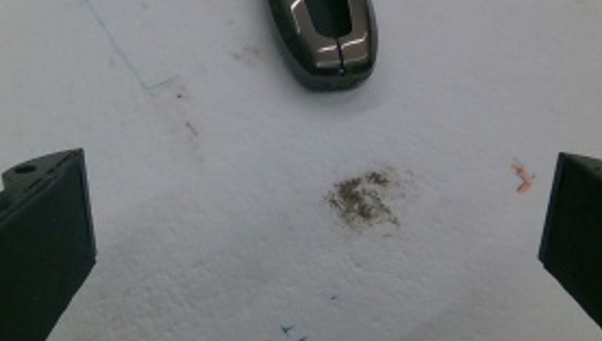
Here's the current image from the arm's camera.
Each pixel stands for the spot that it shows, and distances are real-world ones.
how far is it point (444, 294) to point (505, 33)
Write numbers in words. one hundred nineteen millimetres
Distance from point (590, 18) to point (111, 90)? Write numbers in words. two hundred four millimetres
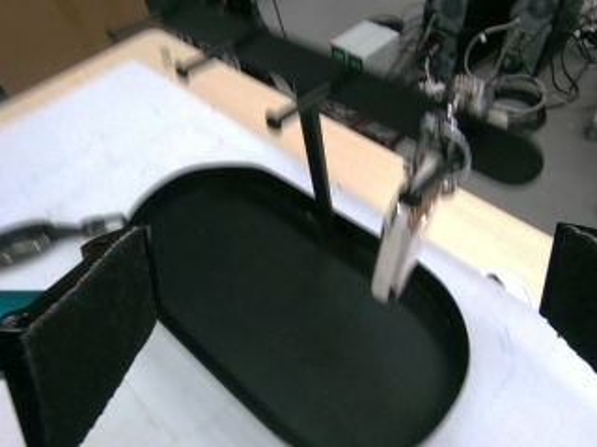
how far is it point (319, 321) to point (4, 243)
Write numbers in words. two hundred ninety-one millimetres
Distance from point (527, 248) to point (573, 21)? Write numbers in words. one thousand four hundred ninety-eight millimetres
